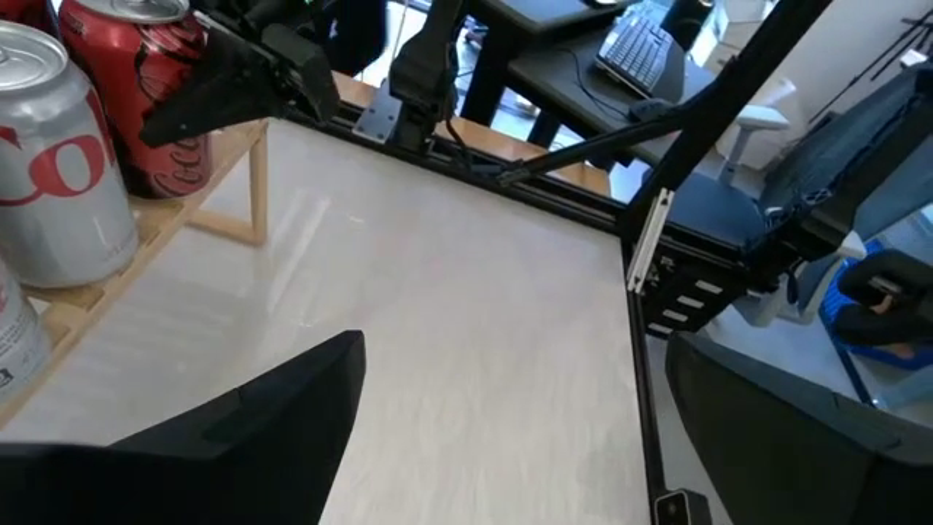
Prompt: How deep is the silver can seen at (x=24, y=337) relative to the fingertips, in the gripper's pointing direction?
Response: about 8.9 cm

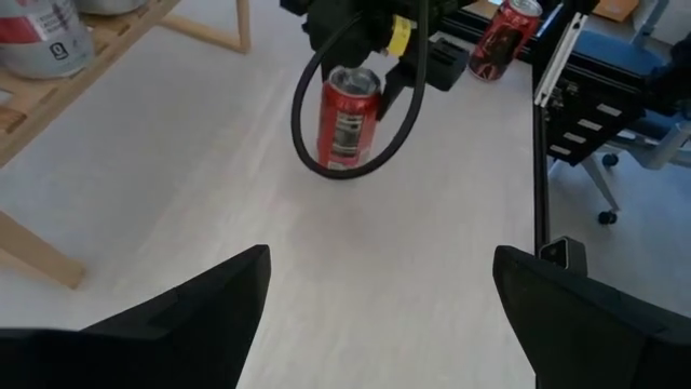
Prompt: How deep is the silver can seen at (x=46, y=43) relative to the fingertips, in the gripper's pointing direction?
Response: about 13.5 cm

